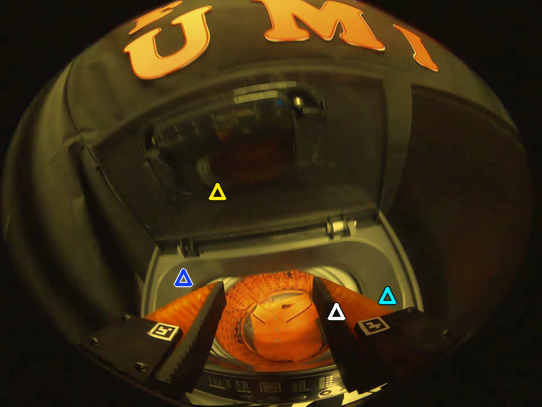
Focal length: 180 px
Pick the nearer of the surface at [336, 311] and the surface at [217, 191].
The surface at [336, 311]
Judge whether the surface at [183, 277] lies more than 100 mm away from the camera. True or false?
True
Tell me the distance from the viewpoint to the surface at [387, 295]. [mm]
169 mm
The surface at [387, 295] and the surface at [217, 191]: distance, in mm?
289 mm
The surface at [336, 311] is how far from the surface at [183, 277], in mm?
257 mm
